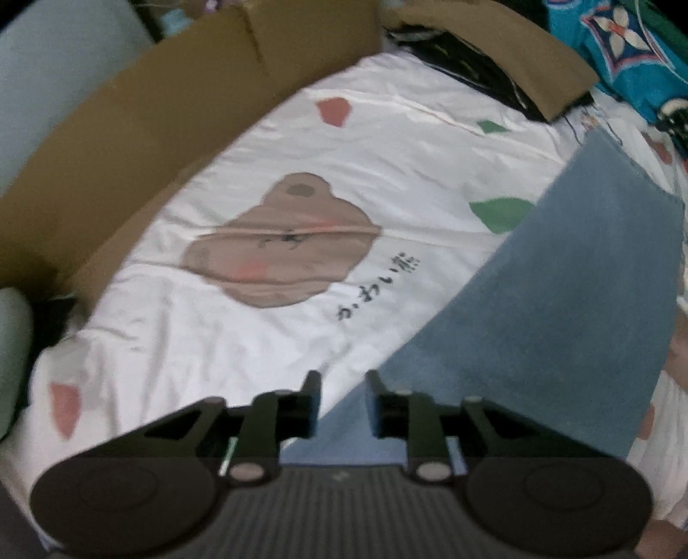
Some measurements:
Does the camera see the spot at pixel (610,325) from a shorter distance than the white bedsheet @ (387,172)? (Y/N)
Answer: Y
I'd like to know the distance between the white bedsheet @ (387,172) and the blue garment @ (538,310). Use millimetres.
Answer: 212 mm
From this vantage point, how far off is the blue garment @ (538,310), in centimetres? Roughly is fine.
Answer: 24 cm
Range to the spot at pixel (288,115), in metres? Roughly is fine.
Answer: 0.40 m
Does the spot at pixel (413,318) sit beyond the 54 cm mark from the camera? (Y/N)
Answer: N
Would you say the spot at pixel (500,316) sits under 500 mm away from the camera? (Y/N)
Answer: Y
